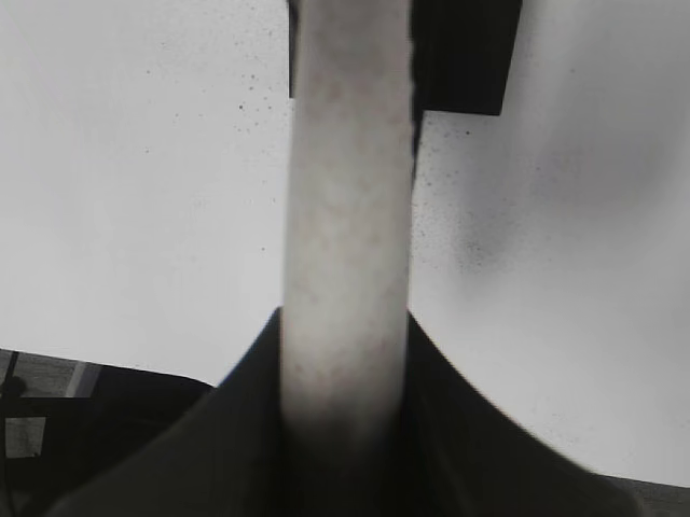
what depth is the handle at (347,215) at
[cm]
8.4

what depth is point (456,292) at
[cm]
24.1

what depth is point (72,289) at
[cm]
27.4

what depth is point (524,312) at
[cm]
24.2

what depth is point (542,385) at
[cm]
26.1

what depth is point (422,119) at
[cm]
20.2

